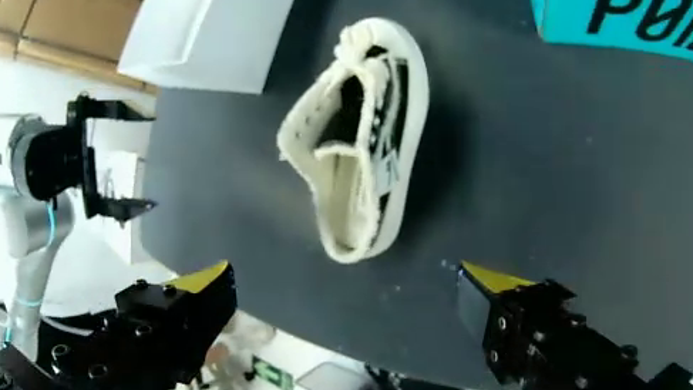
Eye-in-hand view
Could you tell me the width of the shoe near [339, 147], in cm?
13.4 cm
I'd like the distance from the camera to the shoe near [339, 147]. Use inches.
10.3 in
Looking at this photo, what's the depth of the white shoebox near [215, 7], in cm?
33.1 cm
